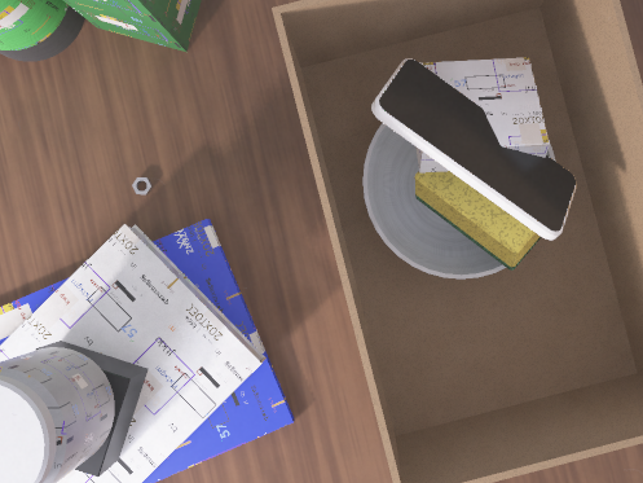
What is the depth value of the jar at 10,430?
A. 139.7 centimetres B. 82.8 centimetres C. 49.1 centimetres
C.
Of the phone at 475,148 and the surface at 511,44, which has the smaller depth?
A. the phone at 475,148 B. the surface at 511,44
A.
what is distance of the surface at 0,337 to the camera
A. 48.6 centimetres B. 69.8 centimetres C. 33.8 centimetres
B.
